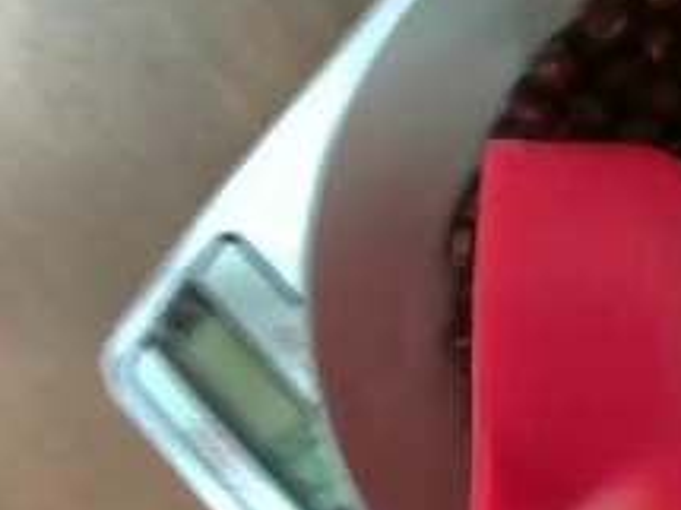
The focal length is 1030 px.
Operator: Looking at this photo, what's the depth of pixel <109, 270>? Round it.
Robot: Estimated at 27 cm.
Operator: For this photo, is pixel <131, 226> or pixel <397, 445> closer to the camera?
Robot: Pixel <397, 445>.
Operator: If I'm looking through this camera, how far away is pixel <131, 476>? Round it.
Robot: Its depth is about 28 cm.
Operator: Range to pixel <185, 419>? Round it.
Robot: Somewhere near 25 cm.
Operator: Need depth of pixel <112, 283> from the camera. Round it.
Robot: Roughly 27 cm from the viewpoint.
Operator: need distance pixel <131, 226> to pixel <131, 476>
Round it.
Robot: Roughly 7 cm.
Operator: Let me know the depth of pixel <61, 498>. Round it.
Robot: I'd estimate 29 cm.
